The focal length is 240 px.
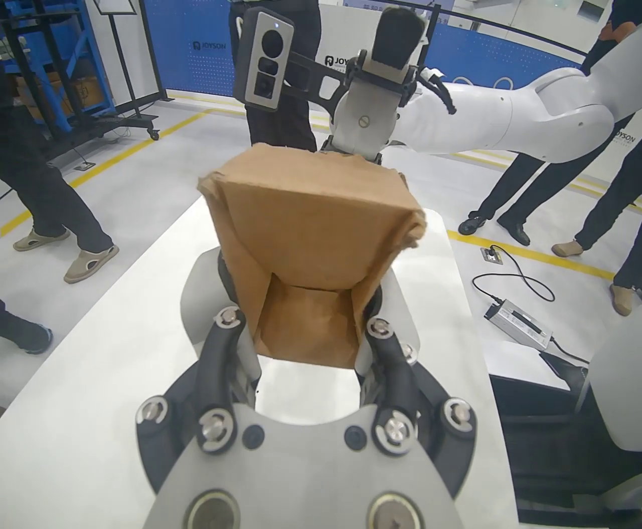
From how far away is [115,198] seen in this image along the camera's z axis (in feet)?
4.900

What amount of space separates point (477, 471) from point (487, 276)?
1.400 m

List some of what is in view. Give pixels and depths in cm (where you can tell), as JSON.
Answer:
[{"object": "blue panels", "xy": [200, 51], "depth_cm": 256.0}, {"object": "thin black cable", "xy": [511, 274]}, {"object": "flat grey power brick", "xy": [518, 323], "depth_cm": 107.2}]

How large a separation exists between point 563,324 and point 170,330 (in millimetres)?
1764

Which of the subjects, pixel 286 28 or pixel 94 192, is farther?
pixel 94 192

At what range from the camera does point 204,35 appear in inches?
95.89

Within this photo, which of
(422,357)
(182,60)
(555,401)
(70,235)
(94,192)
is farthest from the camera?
(182,60)

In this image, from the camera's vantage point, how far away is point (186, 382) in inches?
2.92

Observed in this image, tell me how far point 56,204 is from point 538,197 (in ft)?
8.497

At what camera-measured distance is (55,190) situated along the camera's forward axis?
0.937m

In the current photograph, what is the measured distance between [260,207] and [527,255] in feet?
6.783

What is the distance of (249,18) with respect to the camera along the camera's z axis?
165mm

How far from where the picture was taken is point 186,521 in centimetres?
4.3

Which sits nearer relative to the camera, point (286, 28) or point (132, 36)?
point (286, 28)

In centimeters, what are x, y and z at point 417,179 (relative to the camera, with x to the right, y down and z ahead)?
(98.7, -79.7, 211.4)

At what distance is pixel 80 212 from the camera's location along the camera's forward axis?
1.038m

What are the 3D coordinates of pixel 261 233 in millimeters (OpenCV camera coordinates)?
(-17, -13, 91)

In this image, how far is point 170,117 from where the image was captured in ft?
8.446
